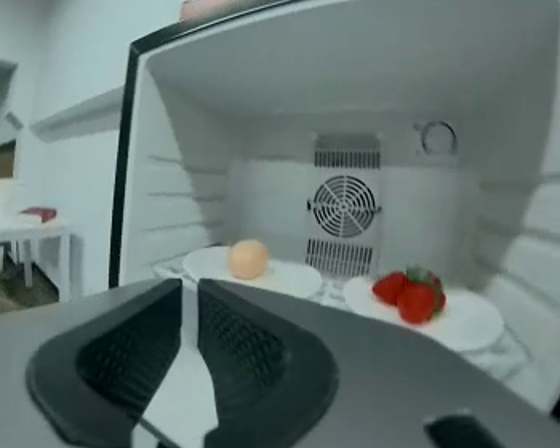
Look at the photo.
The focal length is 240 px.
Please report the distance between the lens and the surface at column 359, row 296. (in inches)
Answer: around 9.6 in
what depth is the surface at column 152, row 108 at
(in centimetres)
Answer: around 20.6 cm
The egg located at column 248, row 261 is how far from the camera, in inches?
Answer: around 10.2 in
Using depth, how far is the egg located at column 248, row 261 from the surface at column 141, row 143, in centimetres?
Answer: around 16.7 cm
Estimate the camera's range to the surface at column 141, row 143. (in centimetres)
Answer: around 20.4 cm
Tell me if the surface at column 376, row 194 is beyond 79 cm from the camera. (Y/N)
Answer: N
